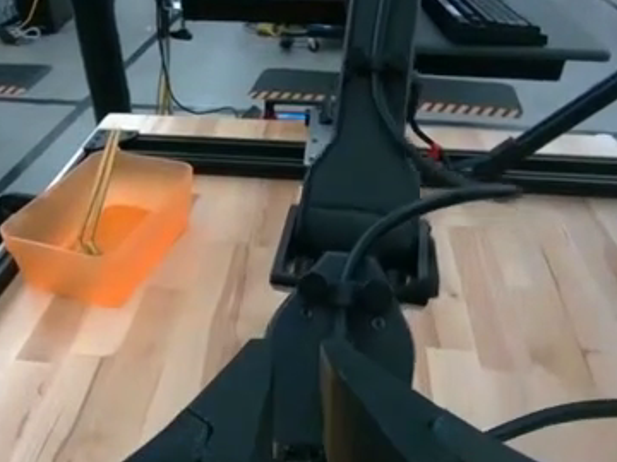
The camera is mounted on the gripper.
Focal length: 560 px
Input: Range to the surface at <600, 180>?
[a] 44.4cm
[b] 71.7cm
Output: b
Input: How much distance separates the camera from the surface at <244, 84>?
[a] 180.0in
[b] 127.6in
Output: b
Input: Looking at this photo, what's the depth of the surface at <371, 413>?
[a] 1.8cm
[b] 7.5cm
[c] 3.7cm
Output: b
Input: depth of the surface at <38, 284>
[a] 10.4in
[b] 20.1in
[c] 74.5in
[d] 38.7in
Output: b
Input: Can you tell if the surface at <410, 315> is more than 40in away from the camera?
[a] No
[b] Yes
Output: a
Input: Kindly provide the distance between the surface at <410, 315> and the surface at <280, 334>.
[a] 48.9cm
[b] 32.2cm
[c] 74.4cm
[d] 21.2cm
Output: b
